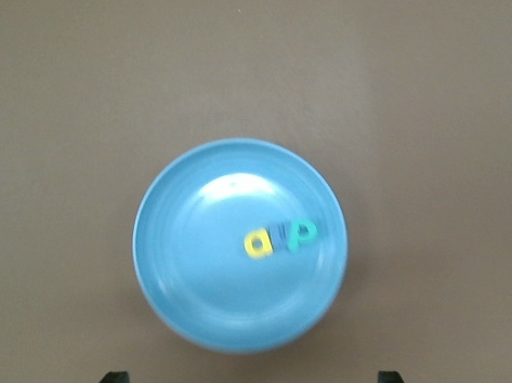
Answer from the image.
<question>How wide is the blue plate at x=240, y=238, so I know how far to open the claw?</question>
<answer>About 19.7 cm</answer>
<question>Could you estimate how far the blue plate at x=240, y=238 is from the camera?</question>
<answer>About 40.6 cm</answer>
